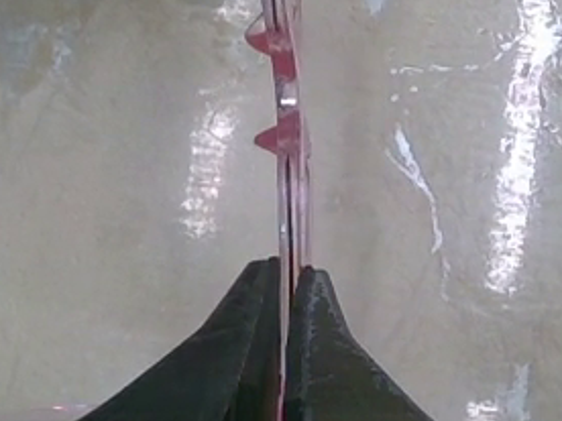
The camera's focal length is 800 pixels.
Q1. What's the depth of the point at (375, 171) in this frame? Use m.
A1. approximately 0.290 m

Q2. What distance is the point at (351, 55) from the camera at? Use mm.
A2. approximately 293 mm

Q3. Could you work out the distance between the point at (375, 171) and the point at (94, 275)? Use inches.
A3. approximately 4.3 in

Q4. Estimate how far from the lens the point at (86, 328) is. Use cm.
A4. approximately 29.2 cm

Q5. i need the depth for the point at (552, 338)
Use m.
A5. approximately 0.283 m

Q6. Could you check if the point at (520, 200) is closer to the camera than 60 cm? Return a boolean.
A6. true

